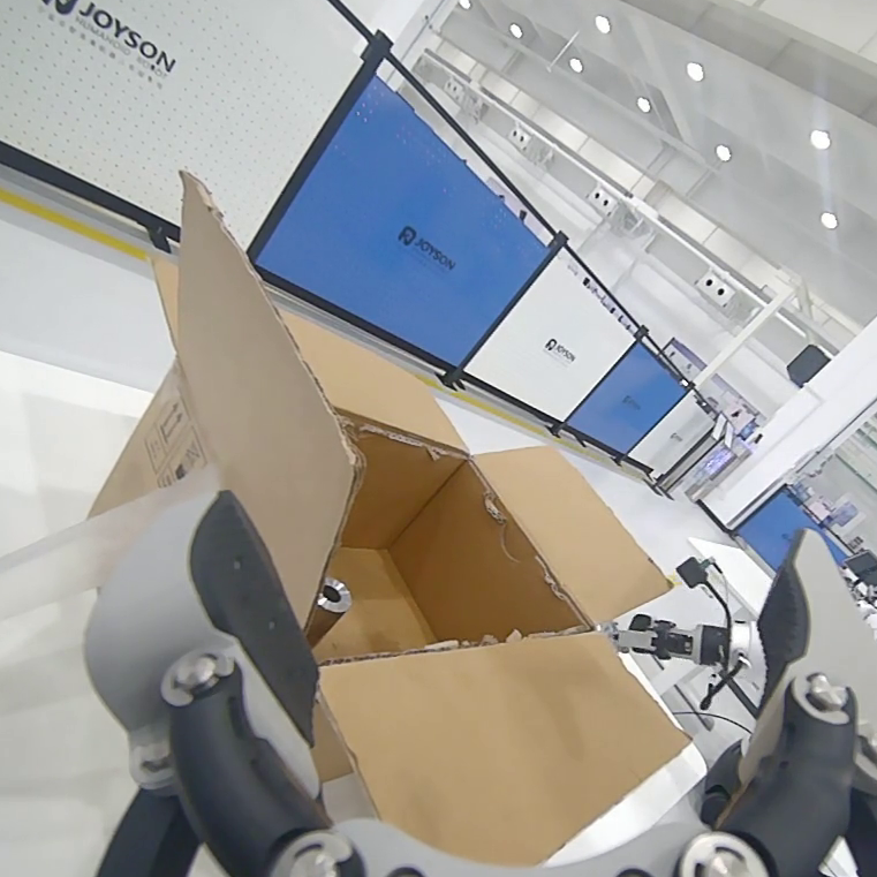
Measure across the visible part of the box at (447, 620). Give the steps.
True span ~ 41.0 cm
Endpoints: (153, 400), (650, 773)
Apparent span = sqrt((650 - 153)**2 + (773 - 400)**2) = 621 px
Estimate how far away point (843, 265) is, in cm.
624.9
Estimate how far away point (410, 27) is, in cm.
597.9
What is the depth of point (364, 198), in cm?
242.3
